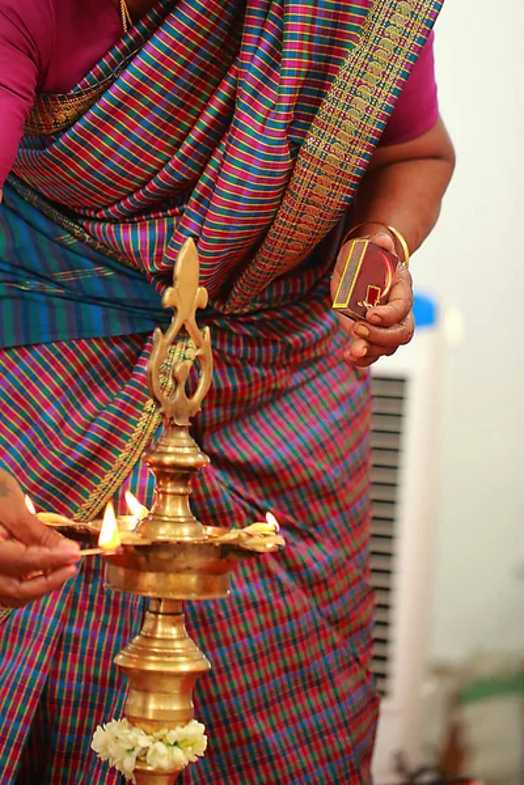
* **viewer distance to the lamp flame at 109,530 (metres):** 1.50
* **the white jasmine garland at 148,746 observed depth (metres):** 1.54
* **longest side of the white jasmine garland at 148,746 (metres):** 0.09
